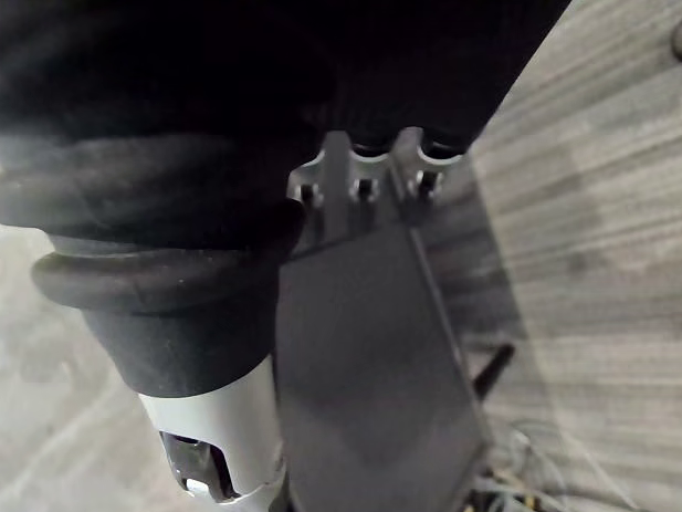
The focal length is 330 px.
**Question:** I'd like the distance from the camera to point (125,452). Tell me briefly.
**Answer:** Close to 19.2 inches.

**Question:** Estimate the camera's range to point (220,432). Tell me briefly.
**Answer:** About 2.8 inches.

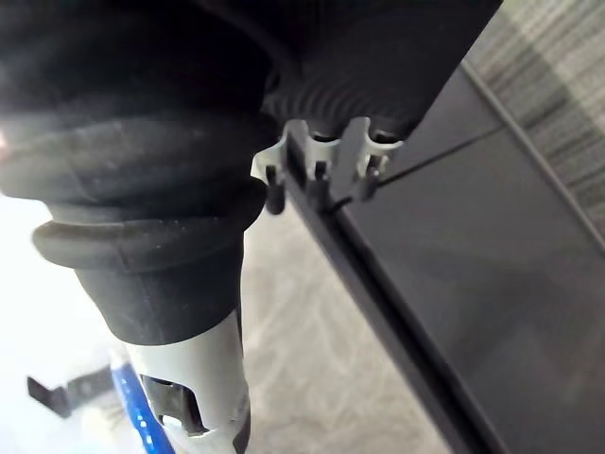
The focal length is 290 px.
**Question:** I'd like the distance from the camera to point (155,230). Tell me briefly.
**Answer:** Close to 2.0 inches.

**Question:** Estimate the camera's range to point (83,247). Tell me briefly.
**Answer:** About 2.0 inches.

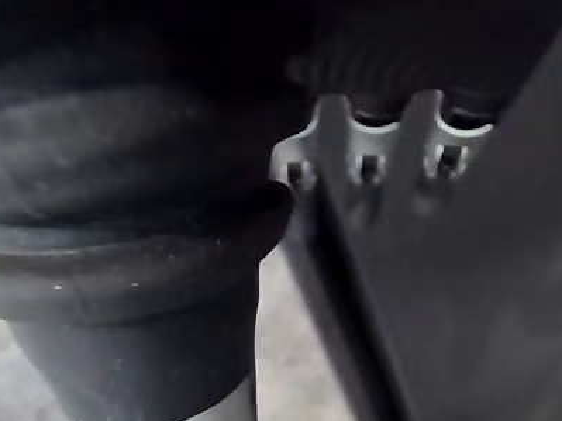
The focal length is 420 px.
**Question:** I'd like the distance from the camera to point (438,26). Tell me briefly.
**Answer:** Close to 3.0 inches.

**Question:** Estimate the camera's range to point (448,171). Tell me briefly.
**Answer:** About 6.4 inches.

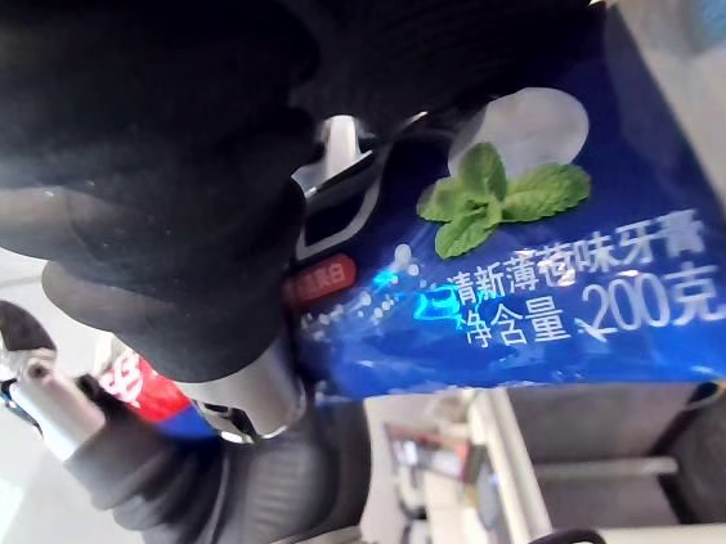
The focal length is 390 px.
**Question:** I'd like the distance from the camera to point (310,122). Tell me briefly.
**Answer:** Close to 2.8 inches.

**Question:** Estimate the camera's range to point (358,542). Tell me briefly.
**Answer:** About 5.8 inches.

